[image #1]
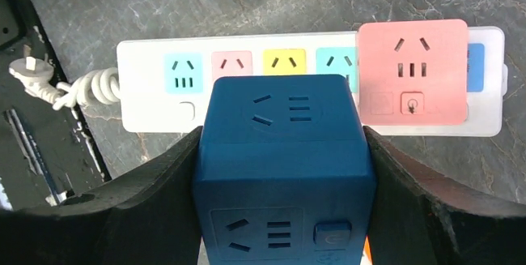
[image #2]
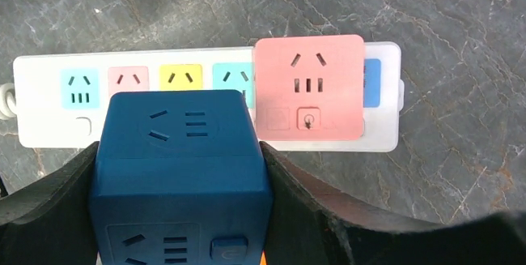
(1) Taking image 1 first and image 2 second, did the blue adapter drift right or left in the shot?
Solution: left
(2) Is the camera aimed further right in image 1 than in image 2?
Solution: no
